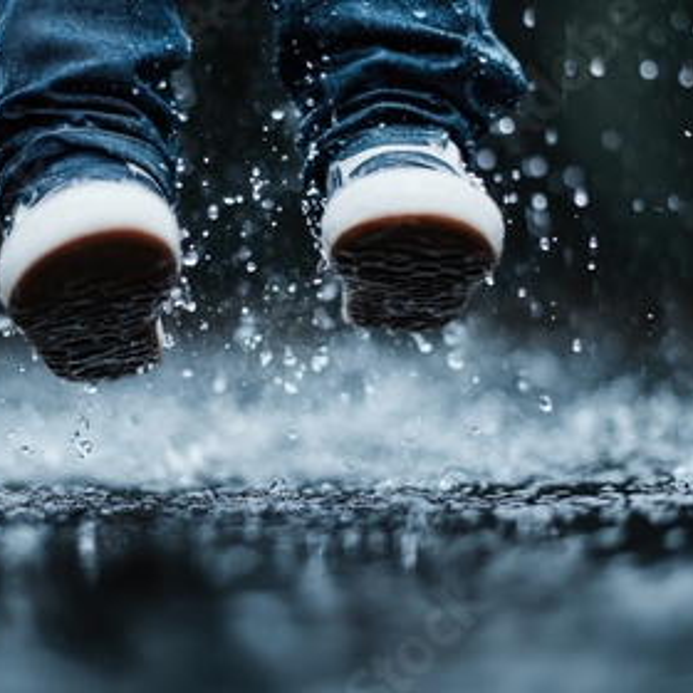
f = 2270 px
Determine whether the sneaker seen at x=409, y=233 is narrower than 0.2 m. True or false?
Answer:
True
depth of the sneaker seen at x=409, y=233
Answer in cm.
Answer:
Roughly 122.4 cm.
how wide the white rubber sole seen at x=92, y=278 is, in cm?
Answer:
roughly 10.6 cm
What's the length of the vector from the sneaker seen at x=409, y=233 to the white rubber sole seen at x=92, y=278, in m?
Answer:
0.172 m
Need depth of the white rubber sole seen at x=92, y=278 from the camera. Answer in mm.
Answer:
It's roughly 1219 mm from the lens.
